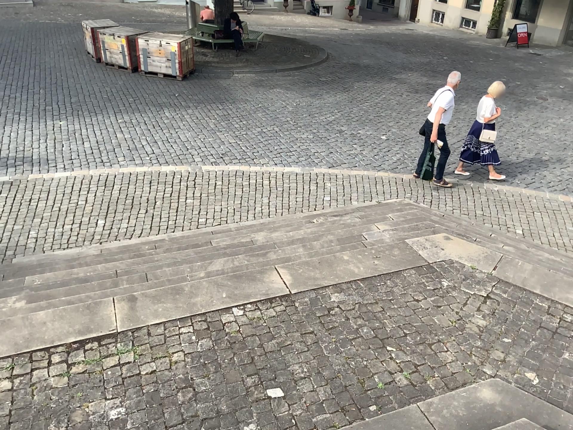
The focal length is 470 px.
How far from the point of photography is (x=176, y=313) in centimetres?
314

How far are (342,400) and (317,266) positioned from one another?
1.31 metres

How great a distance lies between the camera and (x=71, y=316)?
314cm

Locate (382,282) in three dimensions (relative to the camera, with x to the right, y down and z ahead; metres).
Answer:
(0.76, 0.50, 3.56)

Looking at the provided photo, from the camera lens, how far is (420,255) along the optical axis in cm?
390

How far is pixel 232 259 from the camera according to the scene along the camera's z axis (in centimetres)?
430

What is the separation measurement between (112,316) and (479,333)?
2414 millimetres

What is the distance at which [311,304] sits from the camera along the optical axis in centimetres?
332

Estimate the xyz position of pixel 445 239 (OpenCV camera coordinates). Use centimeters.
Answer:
(142, 21, 413)

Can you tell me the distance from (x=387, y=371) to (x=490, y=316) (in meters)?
0.96

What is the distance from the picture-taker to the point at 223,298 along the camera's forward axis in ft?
11.0

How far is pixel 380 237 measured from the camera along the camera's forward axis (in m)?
4.45

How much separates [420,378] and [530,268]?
160cm

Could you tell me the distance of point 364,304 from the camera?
3328mm

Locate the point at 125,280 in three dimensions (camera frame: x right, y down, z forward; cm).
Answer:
(-132, 54, 400)

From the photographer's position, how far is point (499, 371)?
2.81 metres
